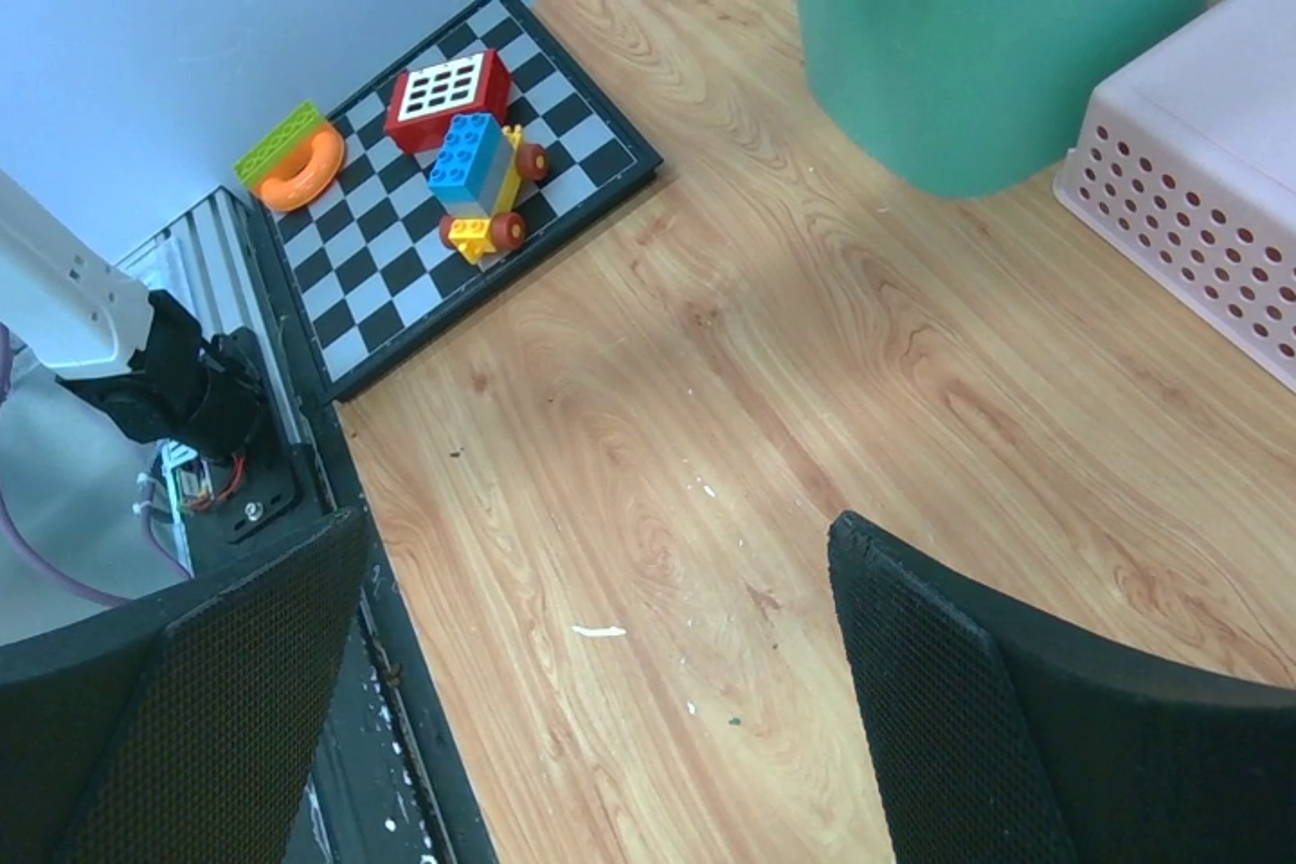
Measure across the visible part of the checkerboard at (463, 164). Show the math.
Physical size ≈ 29.6 cm
Edges: (298, 286), (584, 76)
Size in pixels = sqrt((584 - 298)^2 + (286 - 76)^2) = 355 px
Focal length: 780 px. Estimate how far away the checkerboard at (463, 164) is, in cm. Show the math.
Distance from the camera = focal length * physical size / size in pixels = 780 * 29.6 / 355 = 65.0 cm
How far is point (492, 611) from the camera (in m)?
0.49
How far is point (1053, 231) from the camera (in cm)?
45.9
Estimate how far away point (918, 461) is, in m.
0.43
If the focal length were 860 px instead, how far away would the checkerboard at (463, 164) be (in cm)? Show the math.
Distance from the camera = focal length * physical size / size in pixels = 860 * 29.6 / 355 = 71.7 cm
